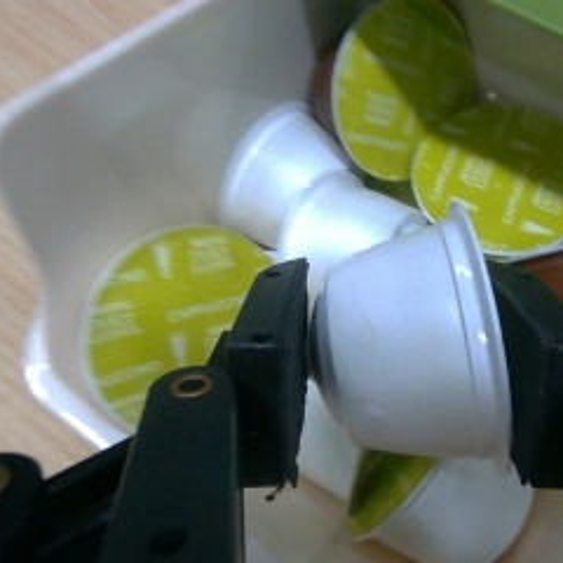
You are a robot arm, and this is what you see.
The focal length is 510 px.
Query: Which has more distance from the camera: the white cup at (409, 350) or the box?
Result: The box
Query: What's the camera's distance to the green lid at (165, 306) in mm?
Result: Roughly 118 mm
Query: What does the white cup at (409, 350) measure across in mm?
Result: Roughly 30 mm
